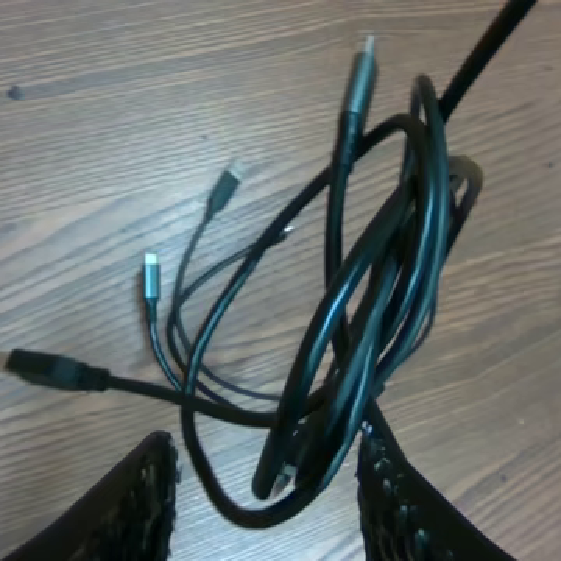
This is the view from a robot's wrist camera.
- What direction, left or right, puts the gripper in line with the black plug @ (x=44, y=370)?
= left
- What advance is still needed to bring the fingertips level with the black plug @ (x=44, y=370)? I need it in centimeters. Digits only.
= 20.1
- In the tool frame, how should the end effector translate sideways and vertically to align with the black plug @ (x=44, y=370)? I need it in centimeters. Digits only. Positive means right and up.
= -15.2, -12.6
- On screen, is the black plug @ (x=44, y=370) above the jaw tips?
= yes
